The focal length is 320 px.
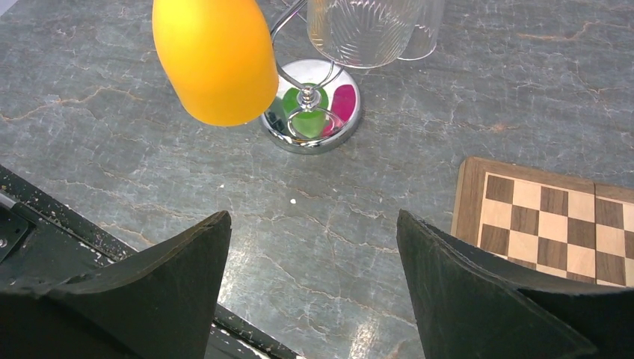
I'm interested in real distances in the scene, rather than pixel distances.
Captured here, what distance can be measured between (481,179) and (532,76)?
0.650 feet

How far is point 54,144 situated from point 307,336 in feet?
1.48

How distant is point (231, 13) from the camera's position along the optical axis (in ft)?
0.61

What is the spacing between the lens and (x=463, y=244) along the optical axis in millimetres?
102

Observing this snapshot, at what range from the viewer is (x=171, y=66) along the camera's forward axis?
20.7 cm

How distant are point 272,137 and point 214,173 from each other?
0.09 meters

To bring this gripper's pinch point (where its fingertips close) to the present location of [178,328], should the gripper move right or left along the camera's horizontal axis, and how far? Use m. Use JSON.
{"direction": "left", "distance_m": 0.039}

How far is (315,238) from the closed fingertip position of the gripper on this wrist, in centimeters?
25.3

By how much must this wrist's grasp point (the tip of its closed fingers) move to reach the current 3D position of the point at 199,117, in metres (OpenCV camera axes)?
(-0.089, -0.066, 0.101)

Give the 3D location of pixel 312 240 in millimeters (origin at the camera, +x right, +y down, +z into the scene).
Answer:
(-4, 73, 396)

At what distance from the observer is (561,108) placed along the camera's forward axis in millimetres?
437

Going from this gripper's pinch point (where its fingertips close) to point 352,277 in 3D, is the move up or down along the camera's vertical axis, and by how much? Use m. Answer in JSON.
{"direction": "down", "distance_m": 0.097}

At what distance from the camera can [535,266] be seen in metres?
0.35

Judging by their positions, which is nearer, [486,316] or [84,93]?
[486,316]

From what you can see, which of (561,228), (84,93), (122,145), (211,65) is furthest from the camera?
(84,93)

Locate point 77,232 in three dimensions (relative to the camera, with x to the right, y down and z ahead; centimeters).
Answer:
(-31.4, 6.8, 42.2)

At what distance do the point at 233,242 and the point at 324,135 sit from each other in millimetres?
179

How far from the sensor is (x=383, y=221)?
1.308ft

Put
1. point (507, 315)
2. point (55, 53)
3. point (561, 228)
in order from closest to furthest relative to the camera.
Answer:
point (507, 315) < point (561, 228) < point (55, 53)

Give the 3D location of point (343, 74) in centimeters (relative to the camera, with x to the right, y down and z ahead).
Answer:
(4.0, -15.1, 45.7)

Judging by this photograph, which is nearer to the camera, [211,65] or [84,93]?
[211,65]

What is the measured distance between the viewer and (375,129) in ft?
1.45

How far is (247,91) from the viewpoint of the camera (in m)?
0.23

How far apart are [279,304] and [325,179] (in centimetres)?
16.3

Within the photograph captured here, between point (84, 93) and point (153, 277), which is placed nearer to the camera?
point (153, 277)

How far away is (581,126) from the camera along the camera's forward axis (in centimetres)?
42.6

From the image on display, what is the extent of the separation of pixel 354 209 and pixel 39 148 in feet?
1.53
